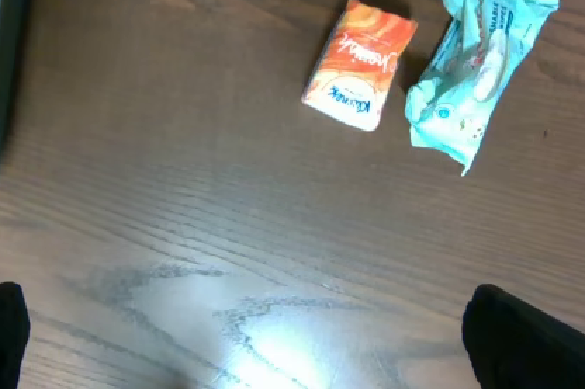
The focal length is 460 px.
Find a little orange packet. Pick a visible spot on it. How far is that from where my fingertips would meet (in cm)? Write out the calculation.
Where the fingertips would meet: pixel (239, 309), depth ≈ 9.5 cm
Little orange packet: pixel (348, 89), depth ≈ 28.6 cm
Ahead = object depth − fingertip depth = 28.6 − 9.5 = 19.1 cm
Right of the fingertips ≈ 6.6 cm
Down from the fingertips ≈ -7.1 cm
Distance = √(ahead² + right² + down²) = √(19.1² + 6.6² + (-7.1)²) = 21.4 cm
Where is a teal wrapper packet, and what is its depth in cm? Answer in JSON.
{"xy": [498, 9], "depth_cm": 27.1}
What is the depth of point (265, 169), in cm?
32.6
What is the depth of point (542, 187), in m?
0.308
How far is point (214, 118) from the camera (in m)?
0.329
